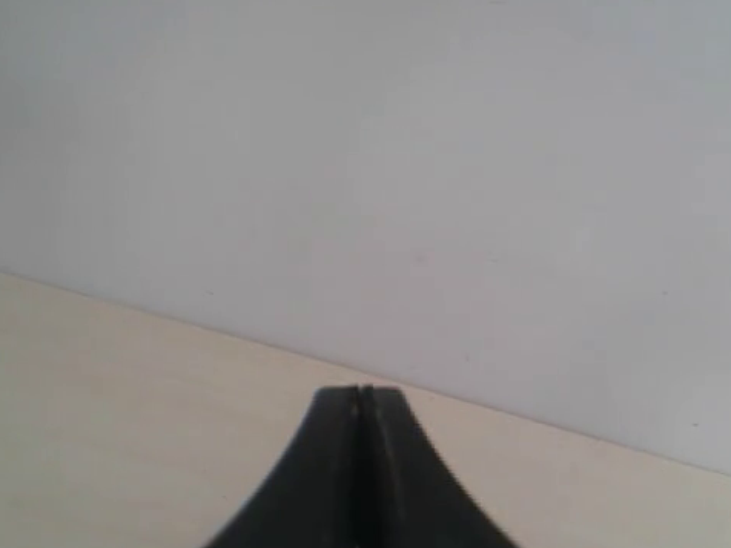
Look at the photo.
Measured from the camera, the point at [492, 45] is 24.3 in away.
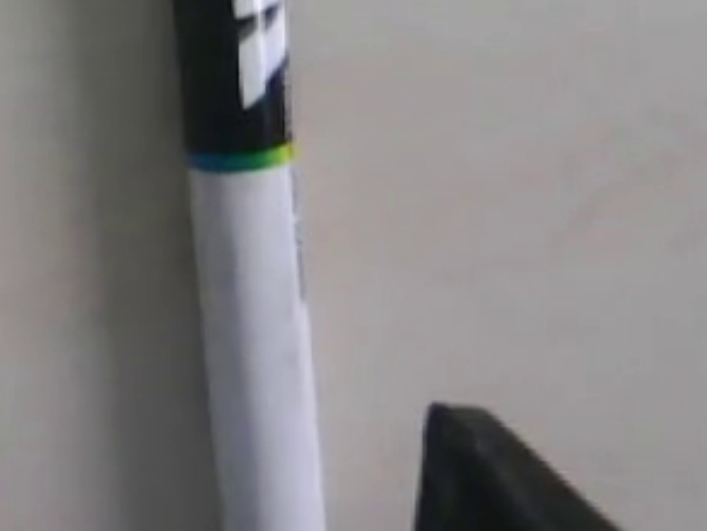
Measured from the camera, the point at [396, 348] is 7.1 in away.
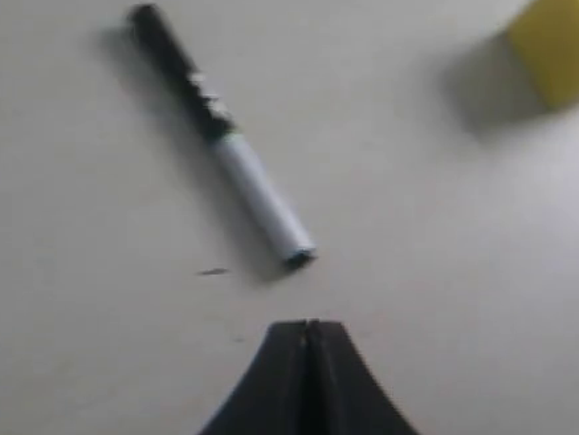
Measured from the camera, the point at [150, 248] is 11.7 in away.
